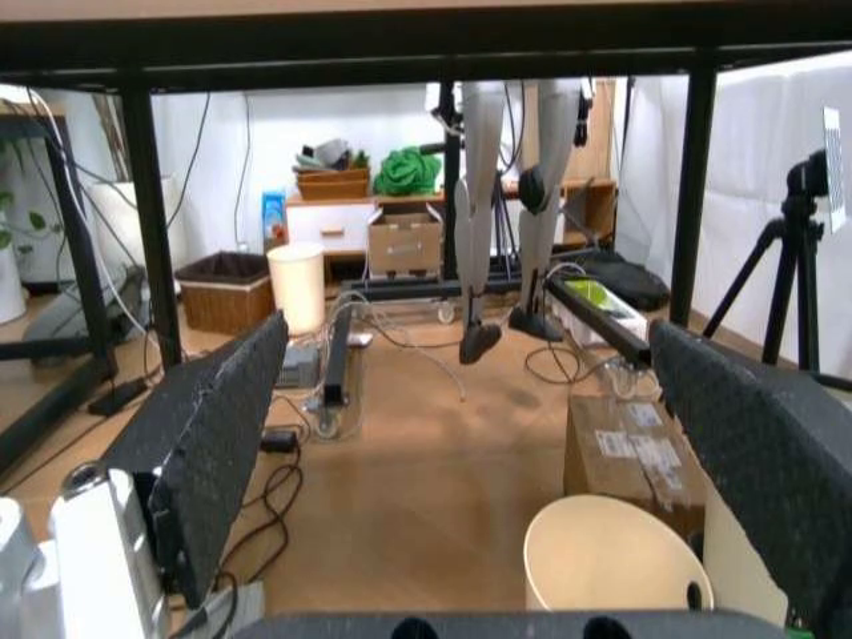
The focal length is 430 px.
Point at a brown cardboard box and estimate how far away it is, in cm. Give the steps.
Position in the image: (404, 238)
Edges: (369, 243), (441, 243)
Apparent span = 441 − 369 = 72 px
Physical span ≈ 35.3 cm
Depth = focal length × physical span / apparent span = 430 × 35.3 / 72 = 210.8 cm
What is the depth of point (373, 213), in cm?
226.5
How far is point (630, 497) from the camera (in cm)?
73.0
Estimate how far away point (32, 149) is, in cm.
215.8
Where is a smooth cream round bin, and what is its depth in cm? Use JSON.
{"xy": [599, 553], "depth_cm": 66.2}
